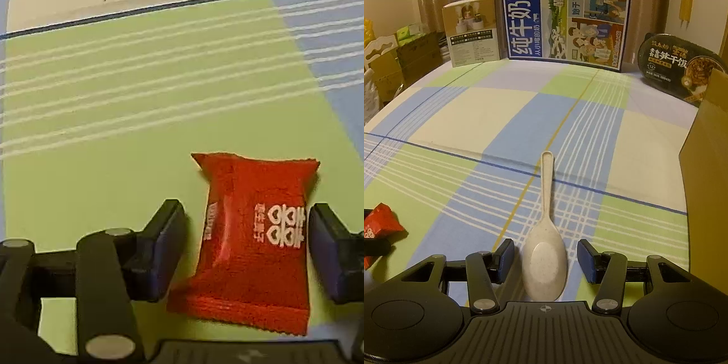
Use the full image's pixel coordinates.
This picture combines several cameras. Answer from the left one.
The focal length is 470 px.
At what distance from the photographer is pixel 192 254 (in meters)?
0.16

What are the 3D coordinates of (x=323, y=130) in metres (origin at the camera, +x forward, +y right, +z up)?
(0.191, 0.059, 0.021)

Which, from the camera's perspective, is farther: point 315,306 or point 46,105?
point 46,105

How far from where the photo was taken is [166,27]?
22.4cm

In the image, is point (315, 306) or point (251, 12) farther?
point (251, 12)

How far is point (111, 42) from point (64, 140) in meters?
0.06

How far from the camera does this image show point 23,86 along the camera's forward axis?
210 millimetres

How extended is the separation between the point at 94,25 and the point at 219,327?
158 mm

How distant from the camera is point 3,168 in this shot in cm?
19.1

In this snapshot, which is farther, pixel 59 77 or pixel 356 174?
pixel 59 77

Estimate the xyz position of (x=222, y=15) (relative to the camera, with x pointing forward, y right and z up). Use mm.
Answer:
(226, 20, 84)

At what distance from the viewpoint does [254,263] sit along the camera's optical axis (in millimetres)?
148

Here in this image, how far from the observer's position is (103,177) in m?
0.19

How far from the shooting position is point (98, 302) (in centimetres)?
8.1

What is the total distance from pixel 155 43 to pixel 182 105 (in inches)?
1.58

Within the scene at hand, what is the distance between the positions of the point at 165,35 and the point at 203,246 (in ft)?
0.38

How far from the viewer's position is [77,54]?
0.715ft
